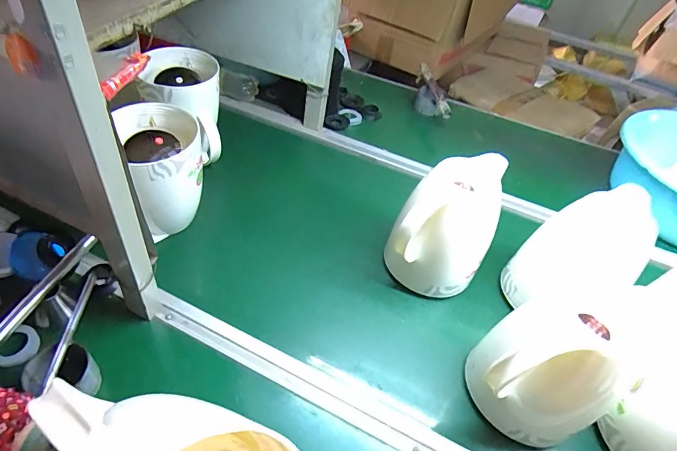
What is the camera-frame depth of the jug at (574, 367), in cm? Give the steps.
Edge pixels: (478, 409), (649, 295)
Real span parallel to the image plane ≈ 26.1 cm
Apparent span = √((649 - 478)² + (409 - 295)²) = 206 px
Focal length ≈ 420 px
Distance from the camera = focal length · real span / apparent span = 420 · 26.1 / 206 = 53.2 cm
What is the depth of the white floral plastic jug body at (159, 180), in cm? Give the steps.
Edge pixels: (141, 102), (182, 231)
Real span parallel to the image plane ≈ 22.0 cm
Apparent span = √((182 - 141)² + (231 - 102)²) = 135 px
Distance from the camera = focal length · real span / apparent span = 420 · 22.0 / 135 = 68.4 cm
